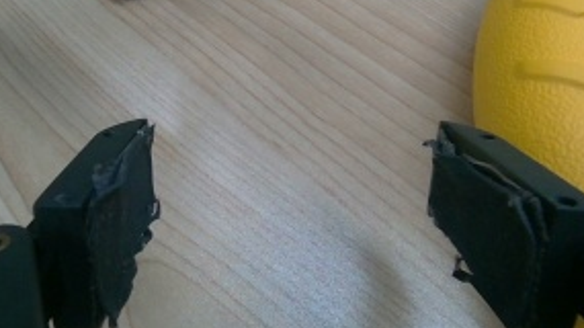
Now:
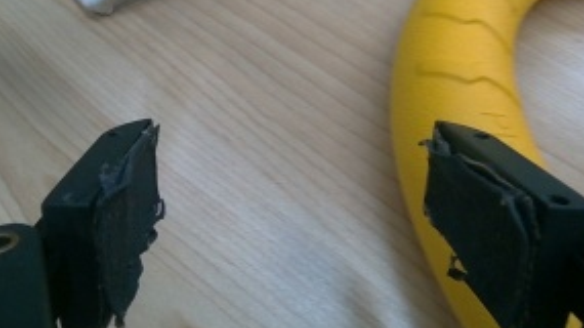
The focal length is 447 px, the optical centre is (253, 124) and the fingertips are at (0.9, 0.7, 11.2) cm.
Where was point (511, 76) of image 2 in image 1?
out of view
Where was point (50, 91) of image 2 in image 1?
[69, 85]
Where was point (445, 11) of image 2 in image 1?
[547, 1]
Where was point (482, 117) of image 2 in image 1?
out of view
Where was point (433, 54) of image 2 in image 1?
[539, 53]
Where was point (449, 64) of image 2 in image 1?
[564, 66]
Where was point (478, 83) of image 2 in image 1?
out of view
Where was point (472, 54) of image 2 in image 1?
out of view
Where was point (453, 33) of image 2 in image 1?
[564, 29]
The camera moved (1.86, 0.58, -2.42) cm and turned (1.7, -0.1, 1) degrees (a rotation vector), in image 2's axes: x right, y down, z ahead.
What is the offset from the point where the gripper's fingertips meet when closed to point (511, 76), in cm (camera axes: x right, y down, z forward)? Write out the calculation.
In image 1: out of view, so can't triangulate
Depth ≈ 13.9 cm
Right of the camera = (x - centre x) · depth / focal length = (511 - 253) · 13.9 / 447 = 8.0 cm
Down from the camera = (y - centre y) · depth / focal length = (76 - 124) · 13.9 / 447 = -1.5 cm
Offset = (right, down, depth) - fingertips = (8.0, -1.5, 13.9) - (0.9, 0.7, 11.2) = (7.1, -2.2, 2.7) cm
Between the fingers? no
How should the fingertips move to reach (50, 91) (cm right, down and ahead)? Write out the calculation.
In image 1: (69, 85)
Lens distortion: small
Corrected for the turn = (69, 85) rotated by (-1.7, 0.1, -1) degrees = (70, 102)
Disparity in x = 70 - 50 = 20 px
Pixels from centre = 70 - 253 = -183 px
Depth = (focal length · move right - pixels from centre · move ahead) / disparity = (447 · 1.86 - (-183) · (-2.42)) / 20 = (831.42 - 442.86) / 20 = 388.56 / 20 = 19.4 cm
Right of the camera = (x - centre x) · depth / focal length = (50 - 253) · 19.4 / 447 = -8.8 cm
Down from the camera = (y - centre y) · depth / focal length = (91 - 124) · 19.4 / 447 = -1.4 cm
Offset = (right, down, depth) - fingertips = (-8.8, -1.4, 19.4) - (0.9, 0.7, 11.2) = (-9.7, -2.1, 8.2) cm
Between the fingers? no
